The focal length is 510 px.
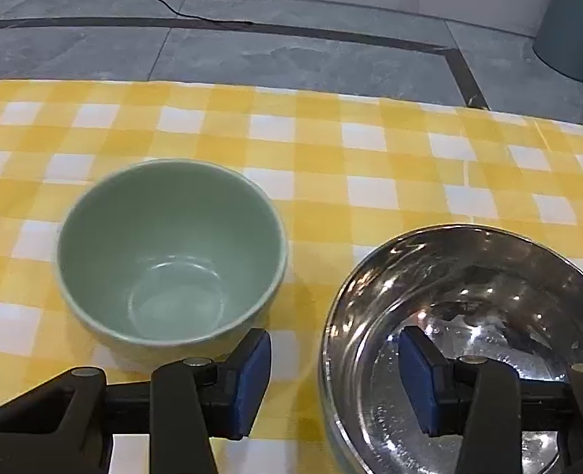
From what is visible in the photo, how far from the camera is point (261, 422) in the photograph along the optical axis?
0.212m

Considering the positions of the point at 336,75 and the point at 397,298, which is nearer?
the point at 397,298

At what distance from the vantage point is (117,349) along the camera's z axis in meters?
0.181

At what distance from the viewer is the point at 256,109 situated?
35.5 cm

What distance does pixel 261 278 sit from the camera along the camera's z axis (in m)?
0.217

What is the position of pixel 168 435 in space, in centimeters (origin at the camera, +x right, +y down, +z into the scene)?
(-2.0, 3.1, 7.6)

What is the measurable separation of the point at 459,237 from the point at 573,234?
16.9 cm

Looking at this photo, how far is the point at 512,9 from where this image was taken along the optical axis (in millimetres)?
1383

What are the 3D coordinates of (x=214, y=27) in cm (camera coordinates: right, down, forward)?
(-20.8, -54.3, 125.4)

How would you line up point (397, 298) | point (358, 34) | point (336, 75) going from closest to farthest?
point (397, 298) → point (336, 75) → point (358, 34)

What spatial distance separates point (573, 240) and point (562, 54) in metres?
1.300

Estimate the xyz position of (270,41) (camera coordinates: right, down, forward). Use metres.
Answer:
(-0.059, -0.489, 1.228)

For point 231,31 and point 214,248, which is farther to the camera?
point 231,31

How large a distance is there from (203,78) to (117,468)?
1005 millimetres

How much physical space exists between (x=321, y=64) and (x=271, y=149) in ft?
3.043

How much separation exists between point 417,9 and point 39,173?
4.606ft

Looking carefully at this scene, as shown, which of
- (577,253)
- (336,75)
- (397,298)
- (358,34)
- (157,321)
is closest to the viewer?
(397,298)

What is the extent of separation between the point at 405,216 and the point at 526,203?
9.3 centimetres

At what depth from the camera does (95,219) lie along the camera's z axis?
0.716 ft

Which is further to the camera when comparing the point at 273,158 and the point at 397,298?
the point at 273,158

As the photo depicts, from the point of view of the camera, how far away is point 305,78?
1132mm

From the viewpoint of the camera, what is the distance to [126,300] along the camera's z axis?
230 millimetres

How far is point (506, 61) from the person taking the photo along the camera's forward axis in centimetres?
131.8
